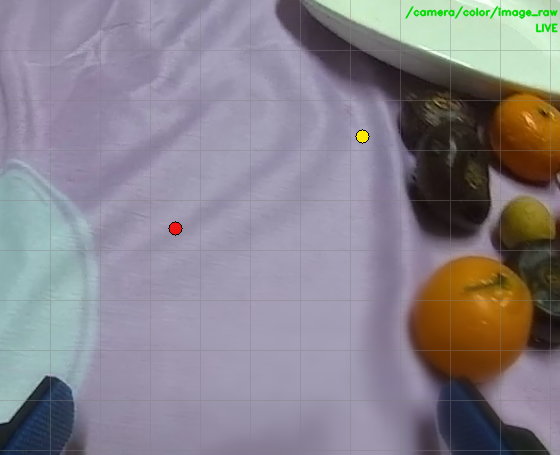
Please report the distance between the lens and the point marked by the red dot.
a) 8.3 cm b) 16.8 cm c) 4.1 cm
b
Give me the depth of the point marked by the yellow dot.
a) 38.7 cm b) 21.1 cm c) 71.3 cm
b
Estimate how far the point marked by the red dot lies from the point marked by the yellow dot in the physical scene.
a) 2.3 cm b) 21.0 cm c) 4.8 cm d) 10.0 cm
d
